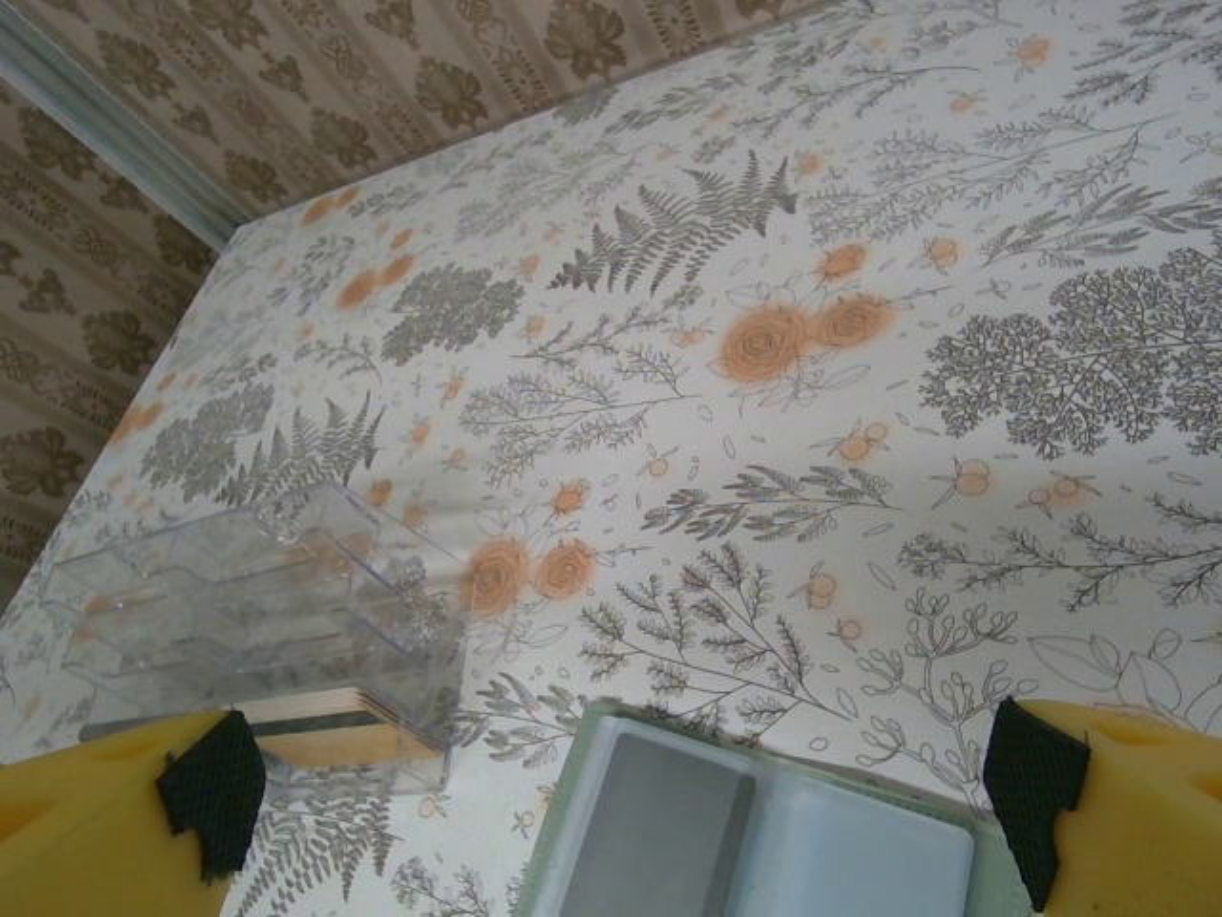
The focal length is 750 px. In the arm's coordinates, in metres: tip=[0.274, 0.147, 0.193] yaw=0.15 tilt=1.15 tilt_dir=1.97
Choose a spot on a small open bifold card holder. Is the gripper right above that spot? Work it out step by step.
Small open bifold card holder: pixel (745, 841)
Going straight down, the gripper lands at: (907, 890)
Offset right in the image ≈ -0.046 m
Offset up in the image ≈ 0.017 m
Image right, in the arm's axes = (cos(yaw), sin(yaw)) = (cos(0.15), sin(0.15)) = (0.989, 0.149)
Image up, in the arm's axes = (-sin(yaw), cos(yaw)) = (-0.149, 0.989)
Move = offset right × image right + offset up × image up = -0.046 × (0.989, 0.149) + 0.017 × (-0.149, 0.989) = (-0.048, 0.010) m
New position = tip + move = (0.274, 0.147) + (-0.048, 0.010) = (0.226, 0.157) m
Distance to move = √((-0.048)² + 0.010²) = 0.049 m
Lined up (within 0.02 m)? 0.049 ≥ 0.02, so no
